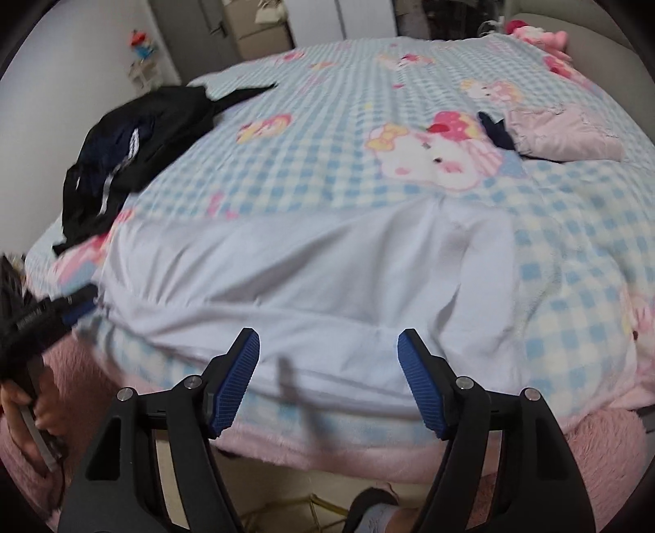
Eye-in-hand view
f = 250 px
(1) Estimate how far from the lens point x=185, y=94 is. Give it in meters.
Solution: Roughly 0.430 m.
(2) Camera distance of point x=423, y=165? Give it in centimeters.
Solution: Roughly 23.9 cm.
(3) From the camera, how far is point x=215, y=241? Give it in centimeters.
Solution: Roughly 18.0 cm.
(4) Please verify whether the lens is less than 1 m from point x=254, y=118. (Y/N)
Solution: Y.
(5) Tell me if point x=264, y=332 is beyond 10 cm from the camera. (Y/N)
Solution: Y.
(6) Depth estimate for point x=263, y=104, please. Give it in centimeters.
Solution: Roughly 50.0 cm.
